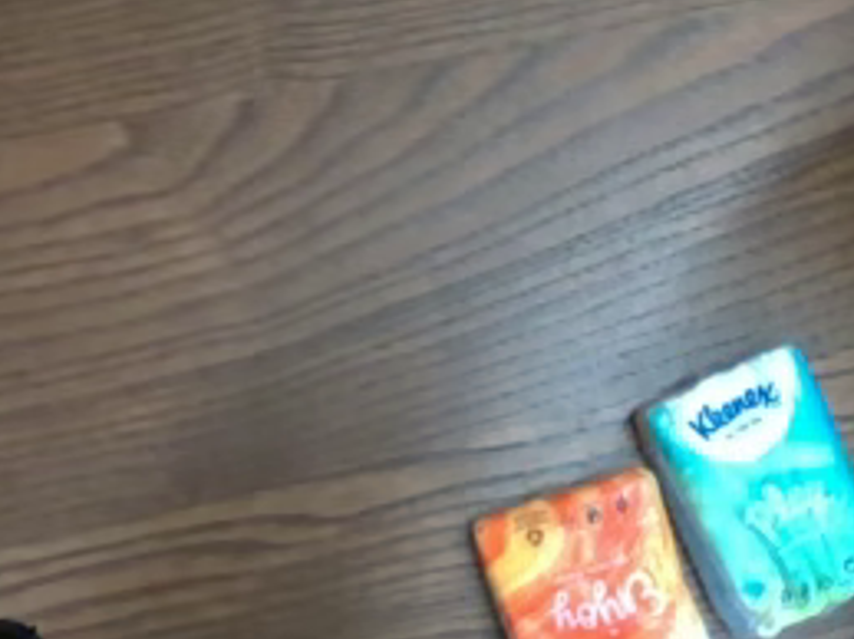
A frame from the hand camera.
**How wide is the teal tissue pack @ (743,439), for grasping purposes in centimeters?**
5 centimetres

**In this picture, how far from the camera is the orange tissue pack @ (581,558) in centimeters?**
29 centimetres

